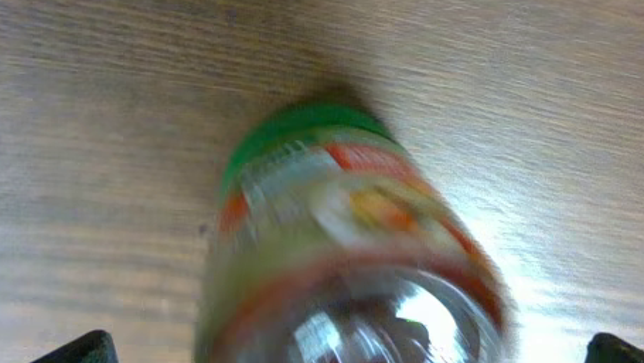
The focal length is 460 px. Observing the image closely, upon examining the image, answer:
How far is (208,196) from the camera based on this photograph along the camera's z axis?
15.7cm

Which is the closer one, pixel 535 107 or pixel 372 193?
pixel 372 193

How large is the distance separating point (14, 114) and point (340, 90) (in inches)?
3.80

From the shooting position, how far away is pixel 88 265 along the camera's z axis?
0.163m

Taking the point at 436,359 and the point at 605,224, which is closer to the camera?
the point at 436,359

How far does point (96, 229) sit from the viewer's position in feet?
0.516

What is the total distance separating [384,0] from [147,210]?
102mm

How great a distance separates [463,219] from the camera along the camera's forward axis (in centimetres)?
17.4

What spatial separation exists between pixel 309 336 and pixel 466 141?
106 mm

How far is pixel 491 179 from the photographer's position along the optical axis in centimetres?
16.8

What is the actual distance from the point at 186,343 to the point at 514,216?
139 millimetres

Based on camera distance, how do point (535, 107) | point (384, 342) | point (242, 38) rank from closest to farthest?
point (384, 342)
point (242, 38)
point (535, 107)

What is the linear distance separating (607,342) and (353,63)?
0.101 metres

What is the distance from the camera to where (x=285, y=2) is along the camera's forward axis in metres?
0.134

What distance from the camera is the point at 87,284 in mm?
166

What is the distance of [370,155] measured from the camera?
0.107 metres

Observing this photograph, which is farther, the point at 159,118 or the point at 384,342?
the point at 159,118

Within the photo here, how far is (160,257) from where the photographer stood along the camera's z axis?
6.50 inches

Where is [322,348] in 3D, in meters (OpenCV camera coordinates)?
(0.000, 0.029, 0.080)

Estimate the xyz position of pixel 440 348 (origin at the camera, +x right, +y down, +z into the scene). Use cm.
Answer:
(2.2, 3.1, 8.4)

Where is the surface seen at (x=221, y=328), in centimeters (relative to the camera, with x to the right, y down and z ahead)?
(-1.7, 2.5, 7.8)

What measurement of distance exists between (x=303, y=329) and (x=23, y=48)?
0.375 ft

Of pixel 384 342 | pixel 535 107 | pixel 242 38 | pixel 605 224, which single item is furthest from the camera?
pixel 605 224
